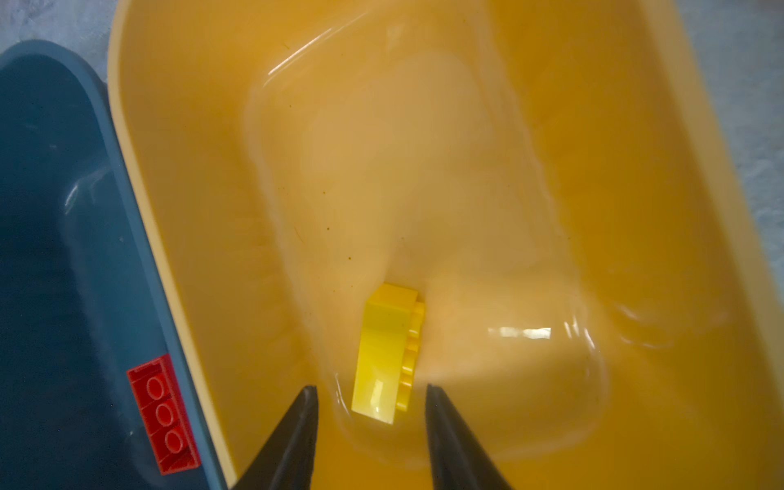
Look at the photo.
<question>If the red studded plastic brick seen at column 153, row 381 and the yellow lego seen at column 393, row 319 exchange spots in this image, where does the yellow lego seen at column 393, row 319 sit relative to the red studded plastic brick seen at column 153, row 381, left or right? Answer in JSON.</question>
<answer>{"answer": "left"}</answer>
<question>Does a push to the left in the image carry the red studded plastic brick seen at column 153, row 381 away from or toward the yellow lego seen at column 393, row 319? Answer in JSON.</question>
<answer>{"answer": "away from"}</answer>
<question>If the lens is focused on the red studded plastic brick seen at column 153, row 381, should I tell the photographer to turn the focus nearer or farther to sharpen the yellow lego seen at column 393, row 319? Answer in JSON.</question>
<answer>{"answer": "nearer"}</answer>
